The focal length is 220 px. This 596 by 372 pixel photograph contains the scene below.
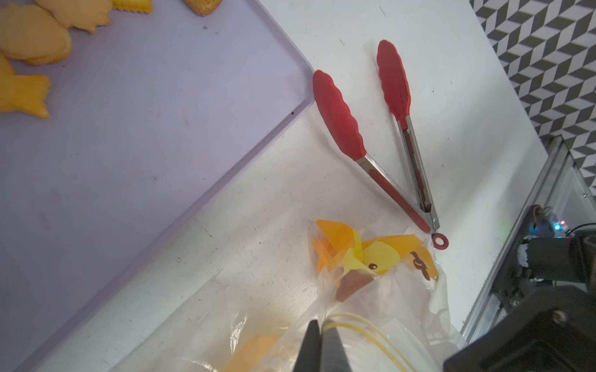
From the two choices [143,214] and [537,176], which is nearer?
[143,214]

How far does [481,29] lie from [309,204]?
1.608ft

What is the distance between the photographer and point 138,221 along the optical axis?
0.587 feet

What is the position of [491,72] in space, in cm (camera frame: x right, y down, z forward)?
(36.9, -20.2, 41.7)

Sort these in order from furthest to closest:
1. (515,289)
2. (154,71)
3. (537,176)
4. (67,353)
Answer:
1. (537,176)
2. (515,289)
3. (154,71)
4. (67,353)

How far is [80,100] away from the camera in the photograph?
0.585 feet

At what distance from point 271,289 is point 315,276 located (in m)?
0.047

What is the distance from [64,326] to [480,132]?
1.821 feet

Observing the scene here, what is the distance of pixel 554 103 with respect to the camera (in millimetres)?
448

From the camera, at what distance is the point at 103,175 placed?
176 mm

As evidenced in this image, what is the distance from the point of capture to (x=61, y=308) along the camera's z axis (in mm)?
154

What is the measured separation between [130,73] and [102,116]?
0.136 feet

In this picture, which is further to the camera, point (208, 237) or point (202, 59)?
point (202, 59)

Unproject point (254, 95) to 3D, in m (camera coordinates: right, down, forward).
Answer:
(-0.044, -0.086, 0.232)

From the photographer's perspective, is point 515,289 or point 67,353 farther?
point 515,289

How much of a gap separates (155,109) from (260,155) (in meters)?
0.095

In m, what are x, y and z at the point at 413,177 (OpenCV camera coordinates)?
(0.157, -0.010, 0.296)

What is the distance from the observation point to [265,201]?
0.220 meters

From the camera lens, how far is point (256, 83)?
0.235 m

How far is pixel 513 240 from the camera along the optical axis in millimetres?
353

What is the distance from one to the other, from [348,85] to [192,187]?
0.216 meters

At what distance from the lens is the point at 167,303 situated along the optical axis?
0.579 feet

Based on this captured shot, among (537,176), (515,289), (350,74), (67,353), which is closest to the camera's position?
(67,353)
